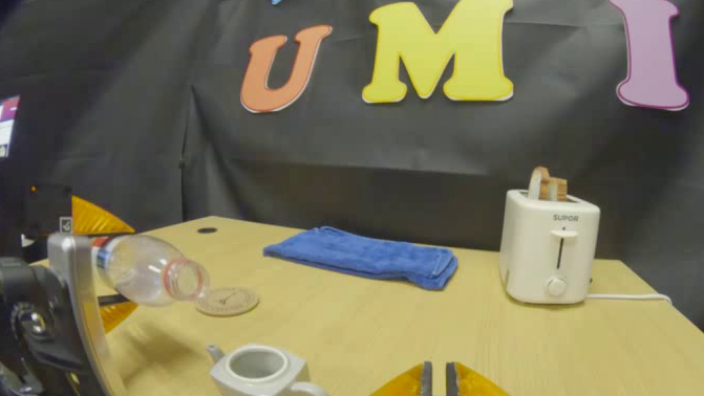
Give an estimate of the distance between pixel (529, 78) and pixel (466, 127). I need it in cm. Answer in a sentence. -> distance from pixel (529, 78) to pixel (466, 127) is roughly 18.0cm
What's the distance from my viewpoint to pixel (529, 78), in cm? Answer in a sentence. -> In this image, the depth of pixel (529, 78) is roughly 56.2cm.
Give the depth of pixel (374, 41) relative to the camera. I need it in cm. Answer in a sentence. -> In camera coordinates, pixel (374, 41) has a depth of 77.1cm.
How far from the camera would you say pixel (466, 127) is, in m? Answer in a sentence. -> Along the camera's viewing axis, pixel (466, 127) is 0.654m out.
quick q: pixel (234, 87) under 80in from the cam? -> Yep.
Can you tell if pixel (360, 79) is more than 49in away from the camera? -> Nope.
